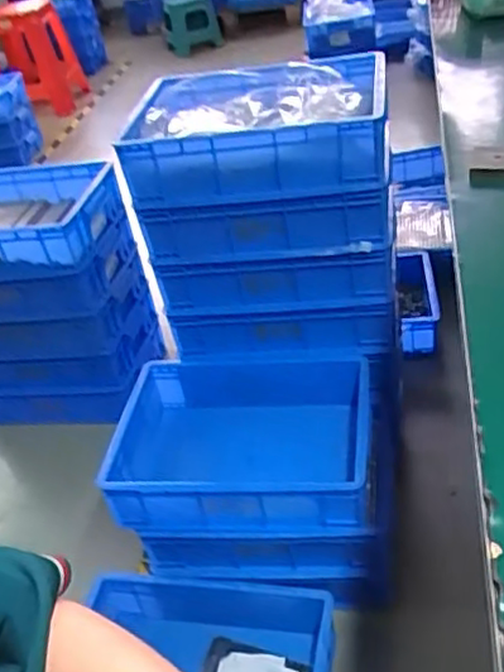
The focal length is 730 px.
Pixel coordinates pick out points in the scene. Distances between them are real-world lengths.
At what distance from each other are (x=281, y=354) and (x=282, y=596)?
15.84 inches

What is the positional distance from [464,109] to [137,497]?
713mm

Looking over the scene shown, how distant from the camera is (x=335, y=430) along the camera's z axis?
1.283 metres

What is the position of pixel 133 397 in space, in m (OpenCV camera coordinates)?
(-0.204, 0.106, 1.253)

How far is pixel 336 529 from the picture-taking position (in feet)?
3.553

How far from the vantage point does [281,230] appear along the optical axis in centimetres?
114.3

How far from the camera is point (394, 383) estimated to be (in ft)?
4.173

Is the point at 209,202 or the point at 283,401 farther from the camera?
the point at 283,401

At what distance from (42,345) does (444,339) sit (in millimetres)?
891

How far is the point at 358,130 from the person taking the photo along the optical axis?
1.016 m

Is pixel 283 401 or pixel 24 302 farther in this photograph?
pixel 24 302

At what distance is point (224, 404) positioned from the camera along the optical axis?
1.324 m

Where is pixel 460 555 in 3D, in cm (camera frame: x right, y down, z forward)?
(39.8, 41.9, 136.5)

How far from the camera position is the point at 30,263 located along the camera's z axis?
145.0 cm

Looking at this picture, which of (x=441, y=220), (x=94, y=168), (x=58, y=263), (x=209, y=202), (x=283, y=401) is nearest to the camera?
(x=209, y=202)

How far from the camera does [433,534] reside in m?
1.411

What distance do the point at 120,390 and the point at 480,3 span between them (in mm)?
1044

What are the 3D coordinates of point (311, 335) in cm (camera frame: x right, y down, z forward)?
(10.2, -0.1, 123.9)

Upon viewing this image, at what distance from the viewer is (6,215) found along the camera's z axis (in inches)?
63.84

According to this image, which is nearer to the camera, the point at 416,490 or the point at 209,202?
the point at 209,202

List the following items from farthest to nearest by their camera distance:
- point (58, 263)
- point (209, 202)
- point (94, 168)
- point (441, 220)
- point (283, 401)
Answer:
point (441, 220), point (94, 168), point (58, 263), point (283, 401), point (209, 202)

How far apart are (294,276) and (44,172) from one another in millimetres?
741

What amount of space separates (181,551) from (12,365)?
0.673 metres
